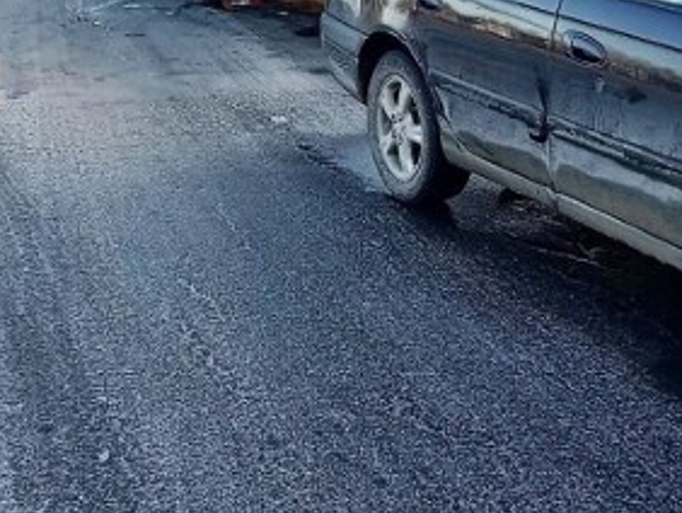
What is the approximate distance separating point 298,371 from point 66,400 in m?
0.74

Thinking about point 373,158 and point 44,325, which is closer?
point 44,325

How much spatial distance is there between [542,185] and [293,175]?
1.92 metres

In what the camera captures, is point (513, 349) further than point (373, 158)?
No

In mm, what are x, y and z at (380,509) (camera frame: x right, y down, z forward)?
(98, 640, 3038)

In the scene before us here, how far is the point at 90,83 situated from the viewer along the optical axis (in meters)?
8.56

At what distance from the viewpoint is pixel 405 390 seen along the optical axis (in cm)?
369

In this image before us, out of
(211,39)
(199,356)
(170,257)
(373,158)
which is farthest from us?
(211,39)

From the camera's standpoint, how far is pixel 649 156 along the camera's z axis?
3843mm

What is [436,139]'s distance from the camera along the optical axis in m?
5.32

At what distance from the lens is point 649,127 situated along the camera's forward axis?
12.6 ft

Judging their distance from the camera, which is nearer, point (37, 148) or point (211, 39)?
point (37, 148)

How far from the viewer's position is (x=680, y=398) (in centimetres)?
368

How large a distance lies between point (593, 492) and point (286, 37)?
815 cm

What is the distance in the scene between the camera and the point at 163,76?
349 inches

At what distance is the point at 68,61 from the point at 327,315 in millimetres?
5878

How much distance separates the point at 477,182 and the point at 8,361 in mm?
2978

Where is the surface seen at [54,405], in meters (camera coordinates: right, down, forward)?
(-0.87, 0.45, 3.54)

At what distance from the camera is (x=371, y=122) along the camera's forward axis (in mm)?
5894

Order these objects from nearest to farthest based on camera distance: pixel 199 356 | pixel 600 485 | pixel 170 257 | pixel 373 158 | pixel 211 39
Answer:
pixel 600 485 < pixel 199 356 < pixel 170 257 < pixel 373 158 < pixel 211 39

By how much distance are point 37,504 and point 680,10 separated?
96.6 inches

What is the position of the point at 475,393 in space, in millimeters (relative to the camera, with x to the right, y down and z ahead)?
(410, 418, 3680)

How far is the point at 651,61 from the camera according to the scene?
12.5 ft
